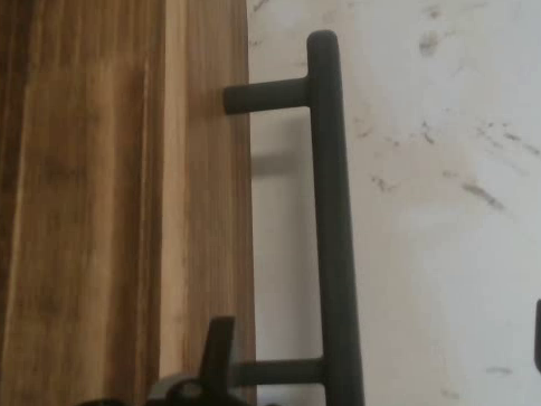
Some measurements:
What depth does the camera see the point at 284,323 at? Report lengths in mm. 351 mm
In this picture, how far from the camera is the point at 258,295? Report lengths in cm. 36 cm
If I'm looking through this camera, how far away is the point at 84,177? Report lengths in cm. 24 cm
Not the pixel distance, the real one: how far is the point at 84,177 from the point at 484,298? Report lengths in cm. 20 cm
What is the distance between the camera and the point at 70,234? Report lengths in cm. 24 cm
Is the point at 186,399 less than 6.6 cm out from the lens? nope
